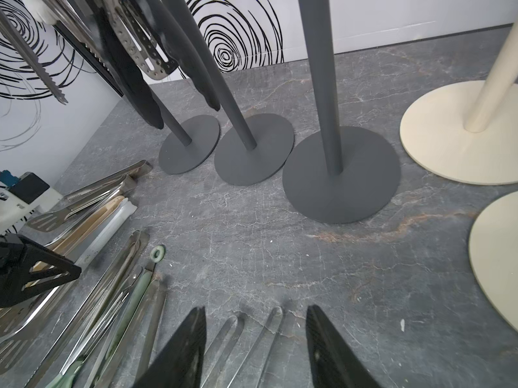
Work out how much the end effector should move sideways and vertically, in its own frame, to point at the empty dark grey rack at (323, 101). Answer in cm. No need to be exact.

6cm to the right / 7cm up

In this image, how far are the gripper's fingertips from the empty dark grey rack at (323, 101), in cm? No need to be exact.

approx. 17cm

